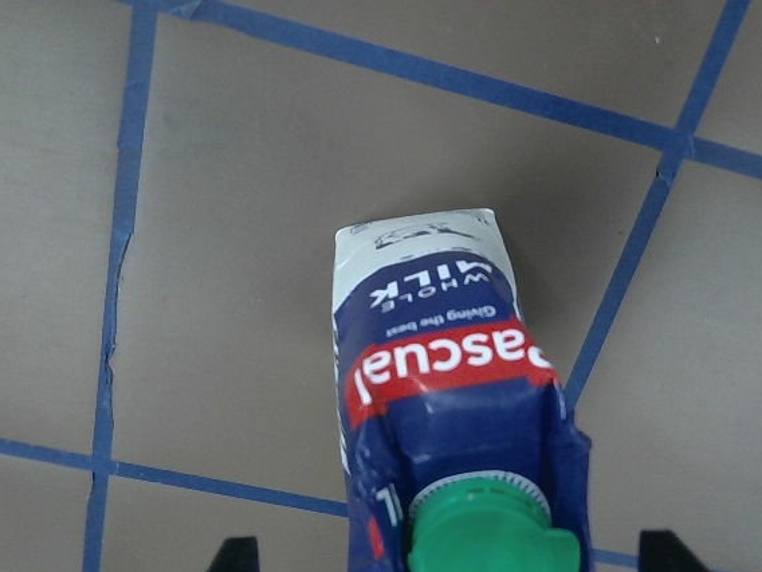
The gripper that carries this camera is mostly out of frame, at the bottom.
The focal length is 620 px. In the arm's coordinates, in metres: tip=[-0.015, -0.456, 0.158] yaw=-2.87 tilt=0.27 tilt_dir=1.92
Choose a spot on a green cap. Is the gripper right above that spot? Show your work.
Green cap: at (490, 563)
Going straight down, the gripper lands at: (445, 551)
Offset right in the image ≈ 0.006 m
Offset up in the image ≈ 0.021 m
Image right, in the arm's axes = (cos(yaw), sin(yaw)) = (cos(-2.87), sin(-2.87)) = (-0.963, -0.268)
Image up, in the arm's axes = (-sin(yaw), cos(yaw)) = (0.268, -0.963)
Move = offset right × image right + offset up × image up = 0.006 × (-0.963, -0.268) + 0.021 × (0.268, -0.963) = (0.000, -0.022) m
Target = tip + move = (-0.015, -0.456) + (0.000, -0.022) = (-0.015, -0.478) m
Length of the move = √(0.000² + (-0.022)²) = 0.022 m
Lined up (within 0.02 m)? 0.022 ≥ 0.02, so no
